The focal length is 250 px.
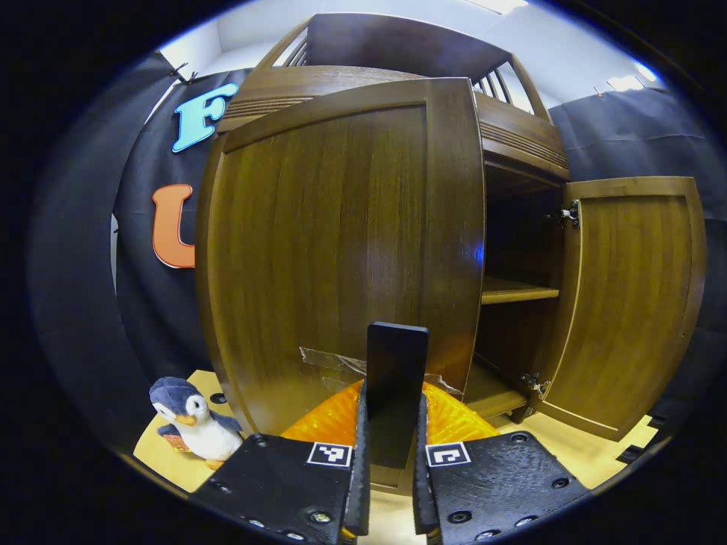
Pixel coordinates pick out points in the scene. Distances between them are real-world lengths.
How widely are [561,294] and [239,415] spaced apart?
54.7cm

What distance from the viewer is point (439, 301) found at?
5.34 inches

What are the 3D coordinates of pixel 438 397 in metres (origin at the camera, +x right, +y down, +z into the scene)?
(0.037, 0.074, 0.105)

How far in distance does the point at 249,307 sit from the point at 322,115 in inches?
7.60

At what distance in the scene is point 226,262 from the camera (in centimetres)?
20.6

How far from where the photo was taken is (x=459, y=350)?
133 millimetres

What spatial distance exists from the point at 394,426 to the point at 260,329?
0.487ft

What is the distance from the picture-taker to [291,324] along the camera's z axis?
0.604 ft

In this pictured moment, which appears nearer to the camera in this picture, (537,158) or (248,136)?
(248,136)

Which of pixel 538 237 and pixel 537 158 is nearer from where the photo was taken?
pixel 537 158

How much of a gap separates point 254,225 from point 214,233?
0.207ft

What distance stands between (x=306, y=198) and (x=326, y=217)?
0.98 inches

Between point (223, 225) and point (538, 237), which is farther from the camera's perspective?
point (538, 237)

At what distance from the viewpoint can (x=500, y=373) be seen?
462 millimetres

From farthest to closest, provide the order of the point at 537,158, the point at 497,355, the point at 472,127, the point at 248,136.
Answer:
the point at 497,355
the point at 537,158
the point at 248,136
the point at 472,127

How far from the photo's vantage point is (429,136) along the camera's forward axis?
12.6cm

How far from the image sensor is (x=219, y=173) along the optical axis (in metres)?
0.20

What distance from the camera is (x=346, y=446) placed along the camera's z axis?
6.8 centimetres

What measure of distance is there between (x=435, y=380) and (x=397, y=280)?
8.0cm

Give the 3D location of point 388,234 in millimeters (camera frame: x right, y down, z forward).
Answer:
(15, -27, 145)

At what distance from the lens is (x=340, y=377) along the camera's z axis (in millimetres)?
171

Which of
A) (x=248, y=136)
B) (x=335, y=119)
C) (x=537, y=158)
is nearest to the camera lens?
(x=335, y=119)

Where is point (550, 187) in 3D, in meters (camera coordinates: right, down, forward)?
(0.328, -0.178, 0.312)
